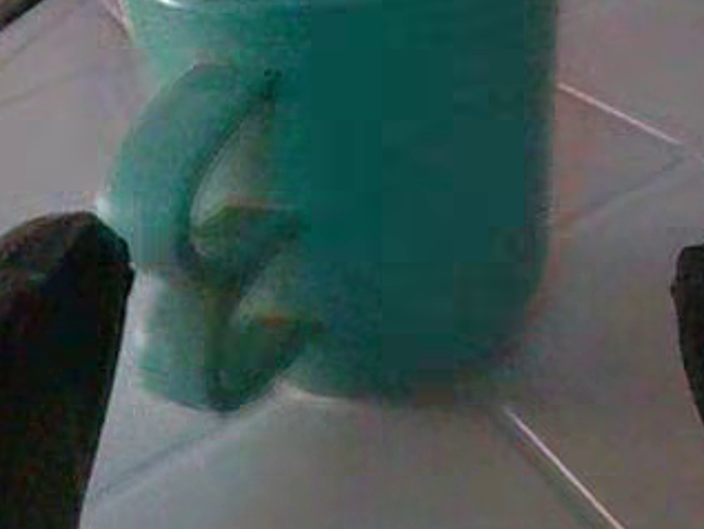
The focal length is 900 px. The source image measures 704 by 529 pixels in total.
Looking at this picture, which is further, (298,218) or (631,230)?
(631,230)

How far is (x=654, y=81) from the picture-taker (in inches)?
11.87

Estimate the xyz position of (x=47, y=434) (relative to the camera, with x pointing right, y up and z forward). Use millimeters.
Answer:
(-26, -14, 77)

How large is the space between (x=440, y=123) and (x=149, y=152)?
46 millimetres

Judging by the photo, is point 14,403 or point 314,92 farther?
point 314,92

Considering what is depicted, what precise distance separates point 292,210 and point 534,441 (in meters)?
0.069

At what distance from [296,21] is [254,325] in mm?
55

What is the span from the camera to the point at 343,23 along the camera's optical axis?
0.128 m

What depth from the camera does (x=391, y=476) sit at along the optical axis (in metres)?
0.175

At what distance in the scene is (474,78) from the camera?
14.0 centimetres

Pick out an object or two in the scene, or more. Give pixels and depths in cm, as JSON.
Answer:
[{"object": "mug", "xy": [378, 116], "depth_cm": 13.8}]

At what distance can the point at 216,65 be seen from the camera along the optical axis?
0.135m

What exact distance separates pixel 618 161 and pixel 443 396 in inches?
4.27

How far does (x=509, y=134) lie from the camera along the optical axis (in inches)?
5.98

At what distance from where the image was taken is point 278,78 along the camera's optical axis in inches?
5.25

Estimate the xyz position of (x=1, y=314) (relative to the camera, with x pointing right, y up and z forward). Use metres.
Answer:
(-0.029, -0.004, 0.073)

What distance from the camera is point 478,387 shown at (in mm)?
191

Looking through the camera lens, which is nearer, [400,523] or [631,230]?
[400,523]
